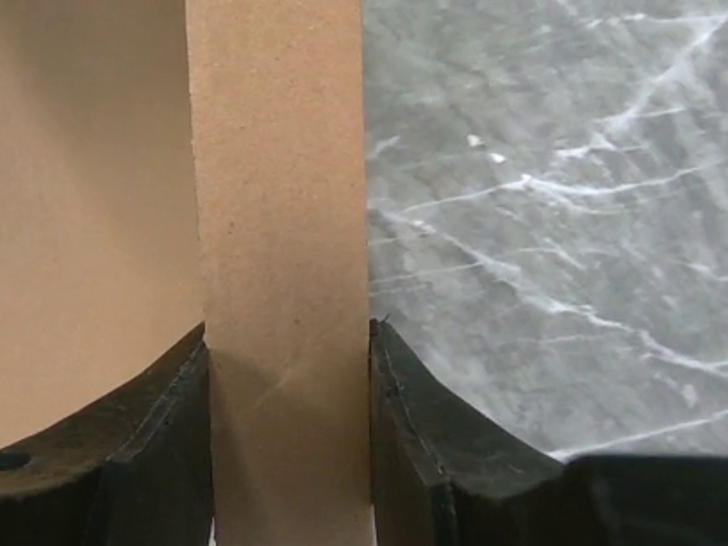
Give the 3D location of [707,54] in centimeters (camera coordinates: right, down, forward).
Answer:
(12.5, -8.0, 26.0)

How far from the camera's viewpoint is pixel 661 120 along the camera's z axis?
0.860ft

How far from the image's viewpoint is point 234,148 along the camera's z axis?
116mm

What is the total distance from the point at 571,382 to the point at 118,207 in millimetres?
182

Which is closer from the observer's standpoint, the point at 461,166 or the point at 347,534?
the point at 347,534

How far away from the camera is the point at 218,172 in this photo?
0.12 m

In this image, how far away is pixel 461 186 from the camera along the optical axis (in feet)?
0.84

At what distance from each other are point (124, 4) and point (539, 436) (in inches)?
8.68

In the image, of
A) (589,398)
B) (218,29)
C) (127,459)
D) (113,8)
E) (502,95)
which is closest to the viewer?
(127,459)

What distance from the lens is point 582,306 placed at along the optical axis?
0.889 ft

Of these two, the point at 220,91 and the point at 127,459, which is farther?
the point at 220,91

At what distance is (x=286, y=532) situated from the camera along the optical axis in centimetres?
12.9

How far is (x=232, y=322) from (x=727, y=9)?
9.07 inches

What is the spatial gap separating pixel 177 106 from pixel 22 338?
101mm

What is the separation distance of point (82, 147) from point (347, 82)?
154mm

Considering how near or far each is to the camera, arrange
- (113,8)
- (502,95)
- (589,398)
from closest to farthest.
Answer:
1. (113,8)
2. (502,95)
3. (589,398)

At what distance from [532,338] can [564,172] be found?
63mm

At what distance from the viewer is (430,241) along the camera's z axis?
26.0 centimetres

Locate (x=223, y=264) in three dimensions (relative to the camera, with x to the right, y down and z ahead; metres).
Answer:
(-0.024, -0.001, 0.119)

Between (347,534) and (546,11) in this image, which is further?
(546,11)

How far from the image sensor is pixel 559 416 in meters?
0.28

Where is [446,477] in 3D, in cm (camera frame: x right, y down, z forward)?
(0.8, 2.0, 7.1)

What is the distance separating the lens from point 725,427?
28.7 cm
